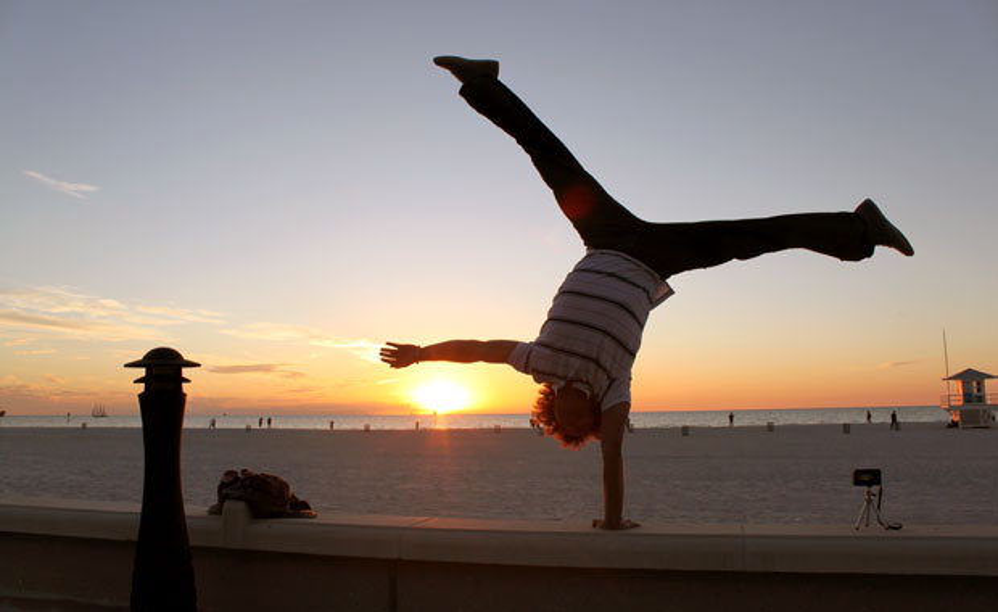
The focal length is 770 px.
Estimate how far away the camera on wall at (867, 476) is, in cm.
420.3
